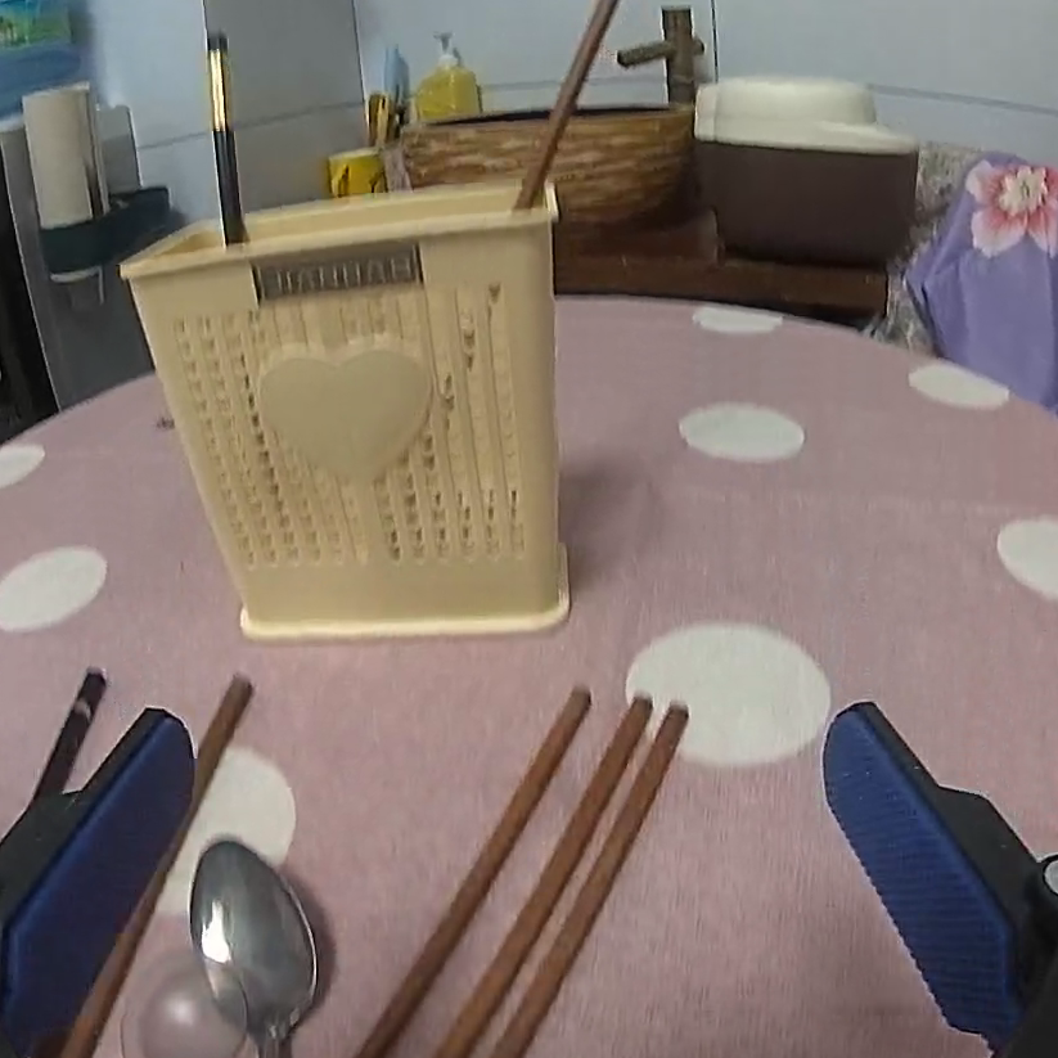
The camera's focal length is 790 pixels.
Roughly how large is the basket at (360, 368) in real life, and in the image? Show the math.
Physical span ≈ 16.8 cm
Opposite edges: (337, 203), (354, 637)
Span in the image = √((354 − 337)² + (637 − 203)²) = 434 px
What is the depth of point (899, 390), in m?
0.456
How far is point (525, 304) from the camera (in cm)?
23.2
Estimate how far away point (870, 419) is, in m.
0.424
